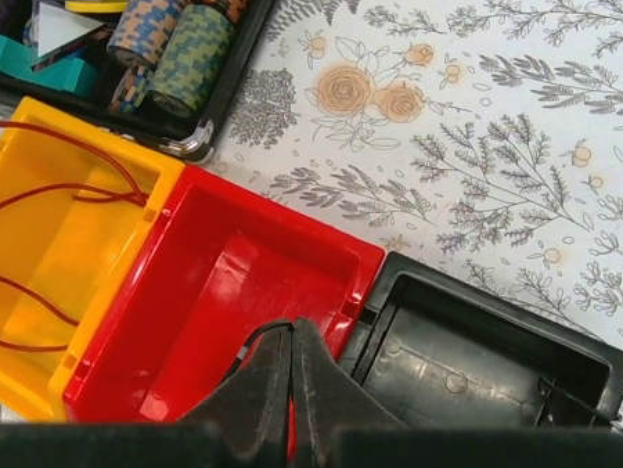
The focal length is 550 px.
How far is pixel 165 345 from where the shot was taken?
0.340 metres

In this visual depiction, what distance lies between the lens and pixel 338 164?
1.219 ft

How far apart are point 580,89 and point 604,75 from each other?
0.018 m

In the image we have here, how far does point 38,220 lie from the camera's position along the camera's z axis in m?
0.366

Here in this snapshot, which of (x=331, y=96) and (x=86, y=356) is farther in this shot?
(x=331, y=96)

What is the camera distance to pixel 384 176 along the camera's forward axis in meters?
0.364

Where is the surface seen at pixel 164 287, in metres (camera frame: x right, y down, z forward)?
(-0.085, 0.031, 0.310)

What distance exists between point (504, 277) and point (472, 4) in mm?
195

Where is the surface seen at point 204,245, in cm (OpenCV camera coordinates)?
(-6.6, 0.8, 33.5)

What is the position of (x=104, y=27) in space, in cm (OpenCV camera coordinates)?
(-15.6, -15.6, 41.2)

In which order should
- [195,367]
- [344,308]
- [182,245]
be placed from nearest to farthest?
1. [344,308]
2. [182,245]
3. [195,367]

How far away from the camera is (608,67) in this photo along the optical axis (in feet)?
1.185

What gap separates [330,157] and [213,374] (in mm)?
163

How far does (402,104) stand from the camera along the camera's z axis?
0.376 m

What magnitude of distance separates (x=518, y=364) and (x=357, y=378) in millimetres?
100

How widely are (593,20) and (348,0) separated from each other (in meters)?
0.167

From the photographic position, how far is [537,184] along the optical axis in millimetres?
346

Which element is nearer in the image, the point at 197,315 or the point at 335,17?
the point at 197,315

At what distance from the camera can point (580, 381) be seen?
0.267 m

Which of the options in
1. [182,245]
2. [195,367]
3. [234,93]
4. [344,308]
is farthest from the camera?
[234,93]

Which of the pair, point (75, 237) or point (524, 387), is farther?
point (75, 237)

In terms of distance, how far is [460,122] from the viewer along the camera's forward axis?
36.6 centimetres

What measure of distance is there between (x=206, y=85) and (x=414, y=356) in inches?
8.71
